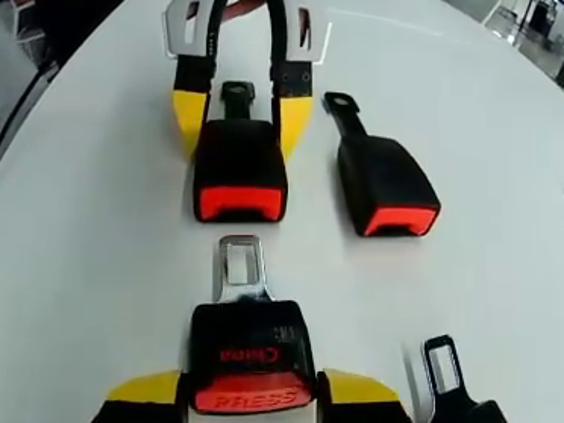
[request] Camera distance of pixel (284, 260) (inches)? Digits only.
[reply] 6.7
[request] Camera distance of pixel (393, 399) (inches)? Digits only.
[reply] 3.2
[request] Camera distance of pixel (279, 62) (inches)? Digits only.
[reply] 7.0
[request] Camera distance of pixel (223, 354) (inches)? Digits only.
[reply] 4.4
